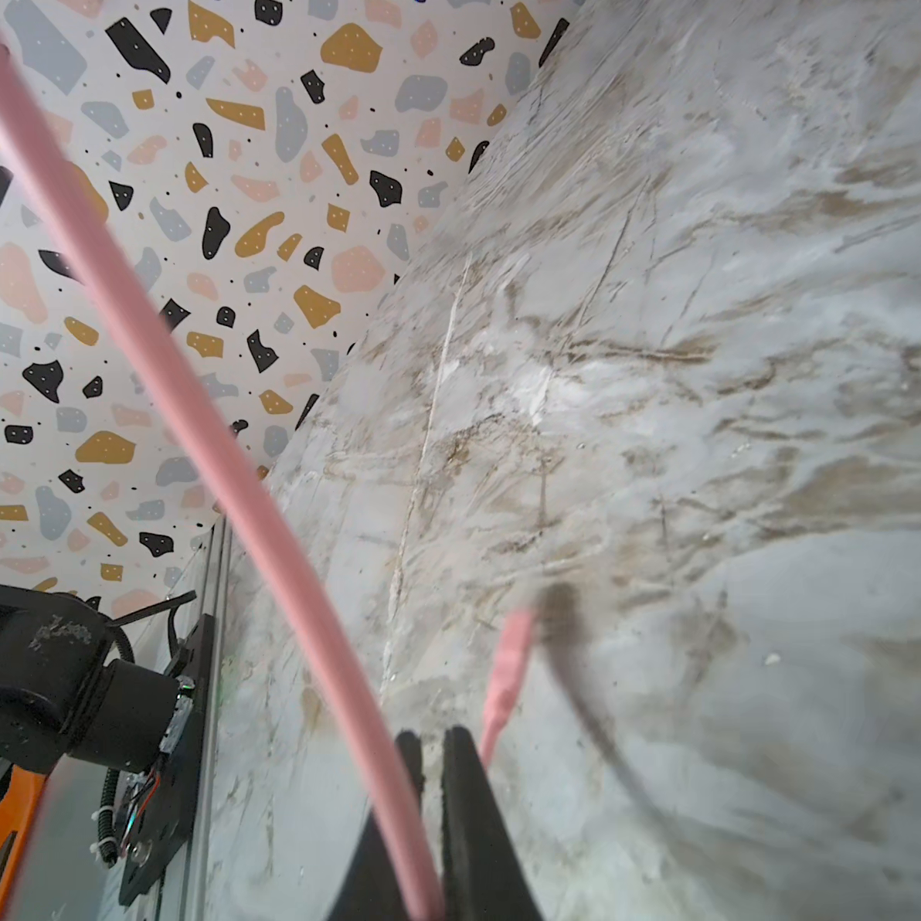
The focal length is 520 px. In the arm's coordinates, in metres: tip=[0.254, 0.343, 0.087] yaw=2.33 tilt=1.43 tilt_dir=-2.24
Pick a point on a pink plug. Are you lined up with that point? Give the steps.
Pink plug: pixel (513, 651)
Spot straight below the gripper: (642, 855)
Gap right in the picture ≈ -0.028 m
Gap up in the picture ≈ 0.064 m
Picture right, in the arm's axes = (cos(yaw), sin(yaw)) = (cos(2.33), sin(2.33)) = (-0.688, 0.725)
Picture up, in the arm's axes = (-sin(yaw), cos(yaw)) = (-0.725, -0.688)
Move = gap right × picture right + gap up × picture up = -0.028 × (-0.688, 0.725) + 0.064 × (-0.725, -0.688) = (-0.027, -0.064) m
New position = tip + move = (0.254, 0.343) + (-0.027, -0.064) = (0.227, 0.279) m
Distance to move = √((-0.027)² + (-0.064)²) = 0.069 m
Lined up (within 0.02 m)? 0.069 ≥ 0.02, so no
